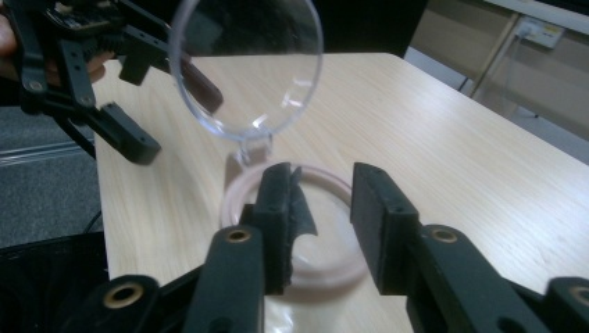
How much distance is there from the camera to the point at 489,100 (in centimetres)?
163.8

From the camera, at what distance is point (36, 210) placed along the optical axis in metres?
1.03

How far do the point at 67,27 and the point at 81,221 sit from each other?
1.06 metres

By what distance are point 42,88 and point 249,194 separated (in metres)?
0.13

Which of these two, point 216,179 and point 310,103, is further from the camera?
point 310,103

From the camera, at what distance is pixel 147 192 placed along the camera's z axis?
261 millimetres

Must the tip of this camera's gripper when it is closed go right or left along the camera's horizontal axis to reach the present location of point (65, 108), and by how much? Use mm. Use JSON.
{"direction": "left", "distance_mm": 139}

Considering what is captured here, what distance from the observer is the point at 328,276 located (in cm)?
12.1

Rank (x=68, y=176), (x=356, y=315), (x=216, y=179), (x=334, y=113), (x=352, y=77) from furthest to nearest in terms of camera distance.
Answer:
(x=68, y=176) → (x=352, y=77) → (x=334, y=113) → (x=216, y=179) → (x=356, y=315)

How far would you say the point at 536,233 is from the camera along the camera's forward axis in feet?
0.98

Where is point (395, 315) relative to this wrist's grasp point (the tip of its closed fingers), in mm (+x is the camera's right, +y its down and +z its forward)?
(62, 98, 98)

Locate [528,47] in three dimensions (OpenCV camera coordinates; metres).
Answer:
(1.126, -0.570, 1.438)

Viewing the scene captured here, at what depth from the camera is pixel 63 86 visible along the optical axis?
178mm

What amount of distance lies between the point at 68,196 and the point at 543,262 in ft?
4.38

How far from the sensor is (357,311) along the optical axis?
0.21m

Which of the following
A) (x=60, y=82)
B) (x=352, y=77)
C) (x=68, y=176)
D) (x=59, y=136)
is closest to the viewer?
(x=60, y=82)

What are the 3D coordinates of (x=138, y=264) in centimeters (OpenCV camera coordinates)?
(-10.9, 6.9, 21.0)

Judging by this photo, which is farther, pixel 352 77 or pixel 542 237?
pixel 352 77

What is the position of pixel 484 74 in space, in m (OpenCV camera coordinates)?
(1.017, -0.494, 1.604)

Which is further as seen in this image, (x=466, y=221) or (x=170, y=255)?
(x=466, y=221)

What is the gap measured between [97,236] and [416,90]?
548 millimetres

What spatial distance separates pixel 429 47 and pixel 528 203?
5.811 ft

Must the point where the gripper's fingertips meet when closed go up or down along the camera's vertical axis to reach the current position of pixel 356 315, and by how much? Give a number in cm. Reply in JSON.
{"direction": "down", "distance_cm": 9.6}

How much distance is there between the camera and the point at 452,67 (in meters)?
1.75

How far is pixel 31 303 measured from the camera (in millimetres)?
281

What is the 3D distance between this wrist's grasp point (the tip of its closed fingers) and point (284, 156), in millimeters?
220

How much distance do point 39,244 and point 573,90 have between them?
74.41 inches
